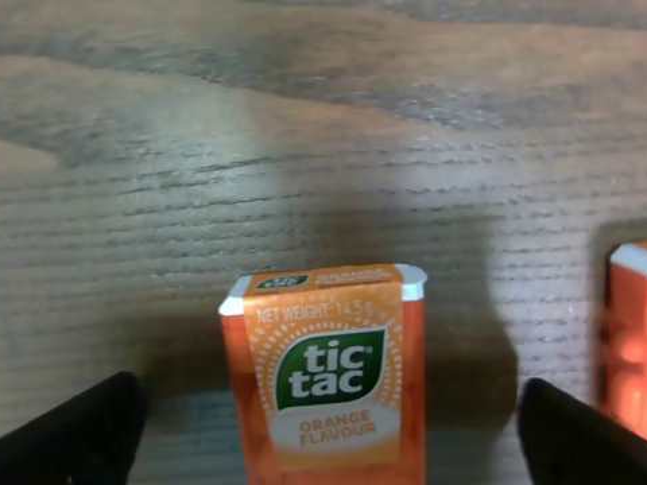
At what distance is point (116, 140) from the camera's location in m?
0.088

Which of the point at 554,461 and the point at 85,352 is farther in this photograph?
the point at 85,352

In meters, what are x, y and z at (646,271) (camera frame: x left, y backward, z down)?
(-0.062, -0.084, 0.006)

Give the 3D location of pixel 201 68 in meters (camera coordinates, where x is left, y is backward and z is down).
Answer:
(0.024, -0.086, -0.034)

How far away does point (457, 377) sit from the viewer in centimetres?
10.0

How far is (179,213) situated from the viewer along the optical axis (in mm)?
91

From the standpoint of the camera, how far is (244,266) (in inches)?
3.70

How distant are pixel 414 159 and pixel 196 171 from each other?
4.5cm

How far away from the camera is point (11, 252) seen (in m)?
0.093

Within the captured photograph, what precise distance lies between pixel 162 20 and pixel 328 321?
66mm

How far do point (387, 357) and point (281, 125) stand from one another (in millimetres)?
50

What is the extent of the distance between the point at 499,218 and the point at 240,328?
0.058 metres

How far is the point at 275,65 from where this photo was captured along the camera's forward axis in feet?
0.282

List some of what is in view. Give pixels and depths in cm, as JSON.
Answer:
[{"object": "orange mint box", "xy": [324, 371], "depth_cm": 8.2}]

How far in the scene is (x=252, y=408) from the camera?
84mm

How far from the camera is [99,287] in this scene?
9.5cm
